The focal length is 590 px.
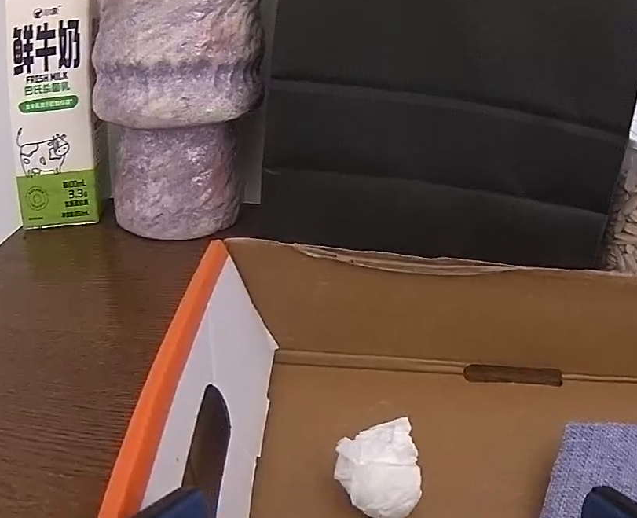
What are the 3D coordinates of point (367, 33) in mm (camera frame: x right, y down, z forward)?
(29, -154, 377)

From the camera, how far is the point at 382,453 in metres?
0.227

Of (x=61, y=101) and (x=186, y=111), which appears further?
(x=61, y=101)

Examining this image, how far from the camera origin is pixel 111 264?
42.0 cm

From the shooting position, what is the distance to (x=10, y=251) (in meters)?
0.437

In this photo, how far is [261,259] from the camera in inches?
11.47

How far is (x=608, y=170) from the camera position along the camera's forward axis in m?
0.383

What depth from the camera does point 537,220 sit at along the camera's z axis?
409mm

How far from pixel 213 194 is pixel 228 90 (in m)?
0.086

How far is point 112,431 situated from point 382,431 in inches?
5.18

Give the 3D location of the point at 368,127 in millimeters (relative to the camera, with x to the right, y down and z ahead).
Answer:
(33, -92, 403)

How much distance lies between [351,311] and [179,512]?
19.5cm

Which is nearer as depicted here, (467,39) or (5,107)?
(467,39)

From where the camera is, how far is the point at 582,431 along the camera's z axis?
241 millimetres

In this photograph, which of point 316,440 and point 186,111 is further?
point 186,111

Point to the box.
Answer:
(464, 308)

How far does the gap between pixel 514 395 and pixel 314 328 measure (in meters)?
0.115

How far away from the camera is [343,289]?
0.296 metres

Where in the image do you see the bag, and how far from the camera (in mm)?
(464, 25), 366 mm
